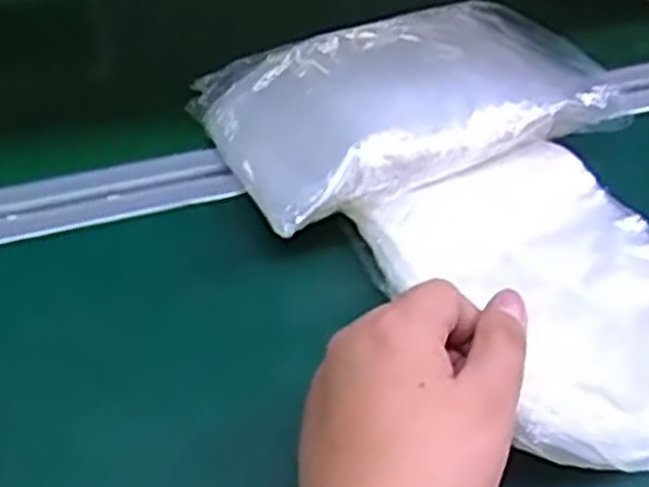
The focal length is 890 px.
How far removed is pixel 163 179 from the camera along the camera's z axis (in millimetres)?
477

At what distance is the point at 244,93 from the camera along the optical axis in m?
0.47

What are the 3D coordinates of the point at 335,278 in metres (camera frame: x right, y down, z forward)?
(0.005, 0.017, 0.432)

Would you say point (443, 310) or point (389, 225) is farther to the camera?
point (389, 225)

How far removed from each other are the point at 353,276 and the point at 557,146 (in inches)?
4.83

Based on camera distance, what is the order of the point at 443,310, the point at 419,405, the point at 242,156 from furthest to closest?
the point at 242,156, the point at 443,310, the point at 419,405

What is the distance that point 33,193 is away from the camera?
1.577 ft

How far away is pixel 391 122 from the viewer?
17.20 inches

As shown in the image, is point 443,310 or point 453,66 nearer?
point 443,310

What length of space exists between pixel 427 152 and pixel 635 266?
107 mm

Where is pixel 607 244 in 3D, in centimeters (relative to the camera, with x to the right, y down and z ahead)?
(13.0, 0.0, 40.9)

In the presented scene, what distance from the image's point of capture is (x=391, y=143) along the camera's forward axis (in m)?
0.41

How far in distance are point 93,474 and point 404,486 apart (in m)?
0.15

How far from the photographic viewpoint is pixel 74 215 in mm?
467

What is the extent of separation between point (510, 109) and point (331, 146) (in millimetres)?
92

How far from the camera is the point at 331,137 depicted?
433mm

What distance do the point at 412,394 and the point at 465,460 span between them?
27mm

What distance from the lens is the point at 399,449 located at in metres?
0.28

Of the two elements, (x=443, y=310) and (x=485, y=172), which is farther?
(x=485, y=172)

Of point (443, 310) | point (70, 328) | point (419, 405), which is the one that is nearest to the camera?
point (419, 405)

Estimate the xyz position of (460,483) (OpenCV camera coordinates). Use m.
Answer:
(0.043, 0.075, 0.283)

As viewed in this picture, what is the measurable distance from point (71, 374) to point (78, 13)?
48.6cm

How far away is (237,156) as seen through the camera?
0.46 meters
